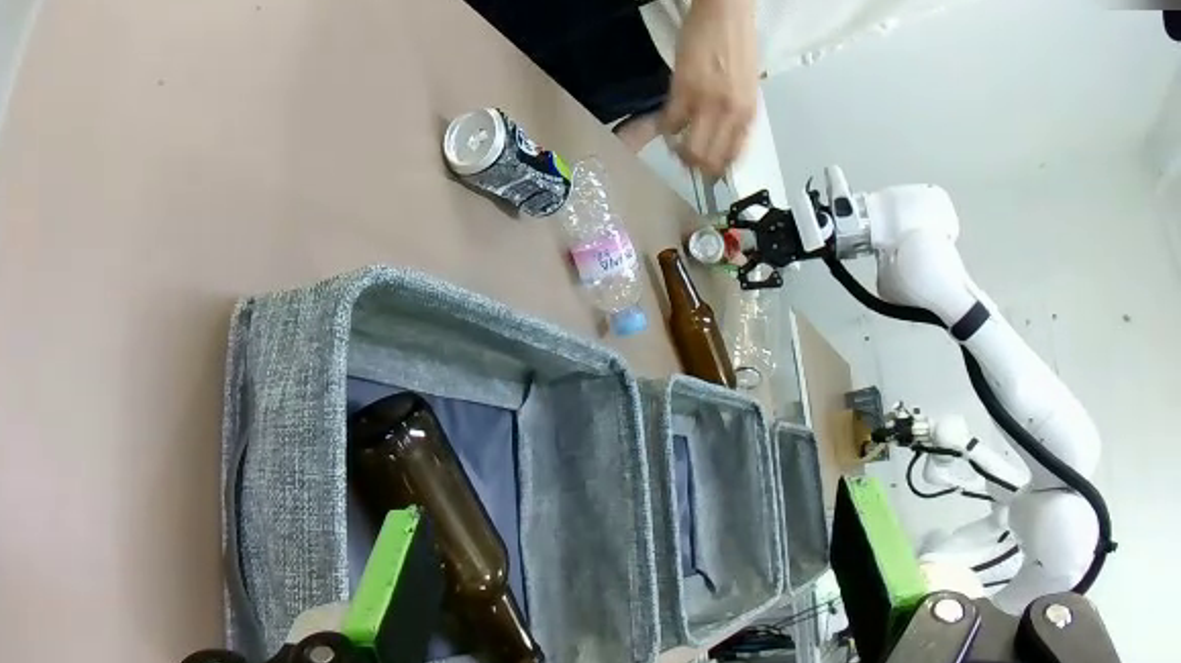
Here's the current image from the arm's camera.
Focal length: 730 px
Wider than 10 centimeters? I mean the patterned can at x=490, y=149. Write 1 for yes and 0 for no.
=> 0
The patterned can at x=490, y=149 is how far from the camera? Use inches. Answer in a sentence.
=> In this image, the depth of the patterned can at x=490, y=149 is roughly 19.7 inches.
